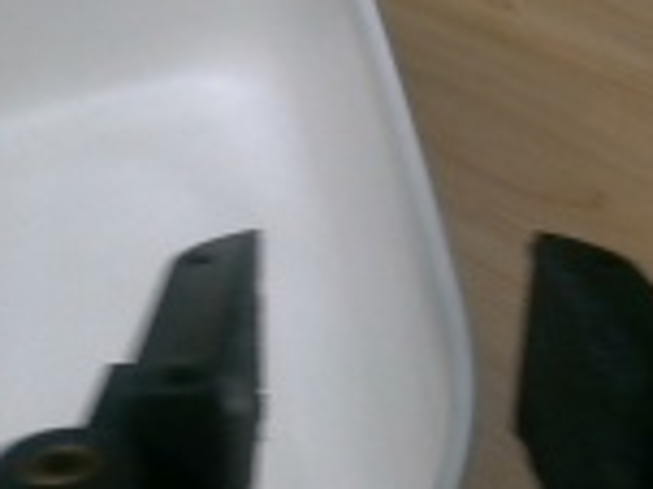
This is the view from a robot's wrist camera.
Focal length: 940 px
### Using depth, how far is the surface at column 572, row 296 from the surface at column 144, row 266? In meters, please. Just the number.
0.193

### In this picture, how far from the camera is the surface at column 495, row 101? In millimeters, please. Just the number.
319

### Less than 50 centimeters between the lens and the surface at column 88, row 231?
yes

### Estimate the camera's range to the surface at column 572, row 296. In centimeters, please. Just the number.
9.1

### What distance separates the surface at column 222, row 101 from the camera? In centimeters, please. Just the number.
29.4

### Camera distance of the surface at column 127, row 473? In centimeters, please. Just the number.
6.8

